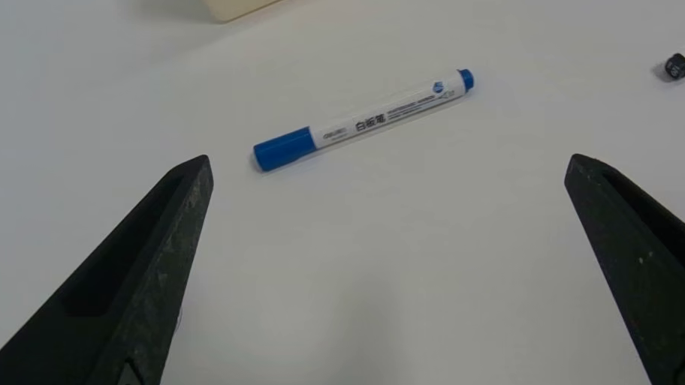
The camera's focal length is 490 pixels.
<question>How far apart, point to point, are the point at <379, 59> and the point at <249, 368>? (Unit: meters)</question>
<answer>Just about 0.216 m.</answer>
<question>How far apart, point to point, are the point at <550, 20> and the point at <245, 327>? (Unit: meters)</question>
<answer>Just about 0.276 m.</answer>
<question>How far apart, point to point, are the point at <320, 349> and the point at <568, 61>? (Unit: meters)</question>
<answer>Just about 0.232 m.</answer>
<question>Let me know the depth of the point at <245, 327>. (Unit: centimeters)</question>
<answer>I'd say 27.1 cm.</answer>
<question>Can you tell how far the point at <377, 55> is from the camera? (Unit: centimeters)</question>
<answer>I'd say 34.0 cm.</answer>
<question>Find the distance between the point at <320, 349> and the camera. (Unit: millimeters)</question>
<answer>256 mm or so.</answer>
